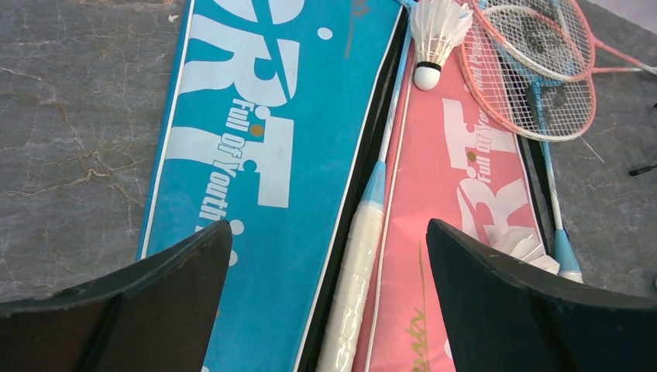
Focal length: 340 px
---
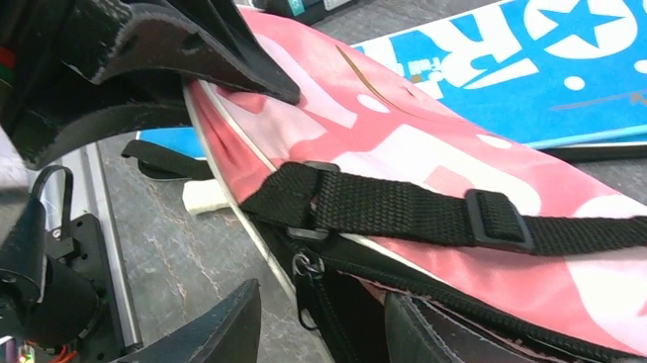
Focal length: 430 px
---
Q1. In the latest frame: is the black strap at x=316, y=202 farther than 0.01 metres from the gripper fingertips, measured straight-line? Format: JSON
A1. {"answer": true}

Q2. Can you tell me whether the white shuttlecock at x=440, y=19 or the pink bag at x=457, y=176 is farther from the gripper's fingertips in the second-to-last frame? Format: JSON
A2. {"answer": "white shuttlecock"}

